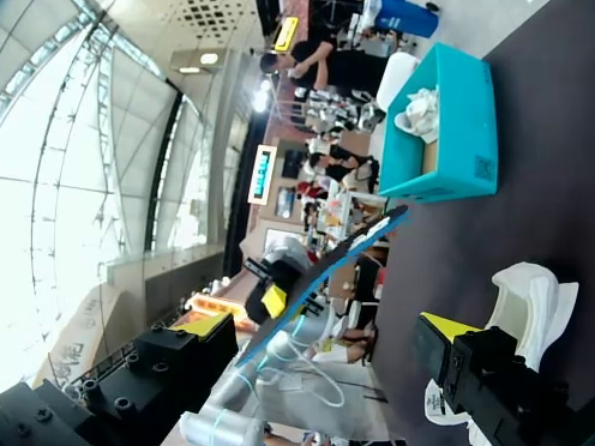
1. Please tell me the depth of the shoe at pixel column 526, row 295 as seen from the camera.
0.17 m
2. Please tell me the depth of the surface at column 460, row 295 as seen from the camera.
0.43 m
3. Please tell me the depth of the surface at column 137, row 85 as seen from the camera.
4.09 m
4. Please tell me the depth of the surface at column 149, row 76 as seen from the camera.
4.31 m
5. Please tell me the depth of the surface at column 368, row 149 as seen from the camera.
4.99 m
